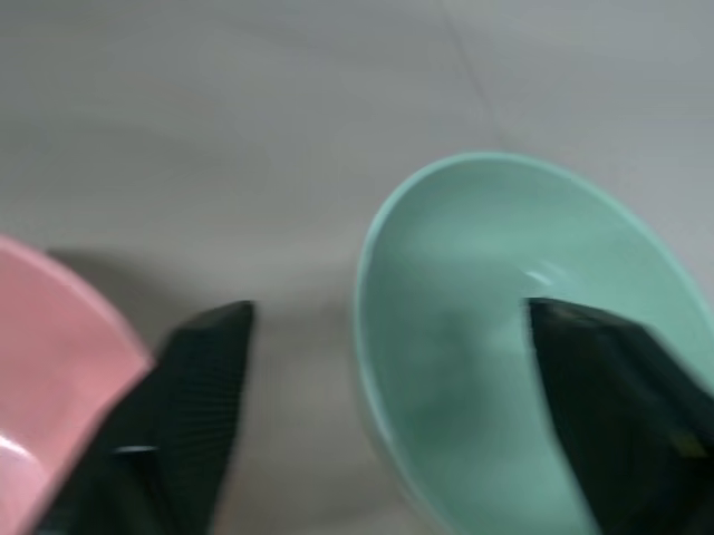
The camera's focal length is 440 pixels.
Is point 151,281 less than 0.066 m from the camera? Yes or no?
No.

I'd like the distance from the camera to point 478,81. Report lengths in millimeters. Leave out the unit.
276

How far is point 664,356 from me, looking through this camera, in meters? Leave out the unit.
0.067

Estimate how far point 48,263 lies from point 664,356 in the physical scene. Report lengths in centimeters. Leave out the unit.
11.9

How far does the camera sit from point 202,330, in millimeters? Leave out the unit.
78

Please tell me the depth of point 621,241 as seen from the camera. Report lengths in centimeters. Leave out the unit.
19.6

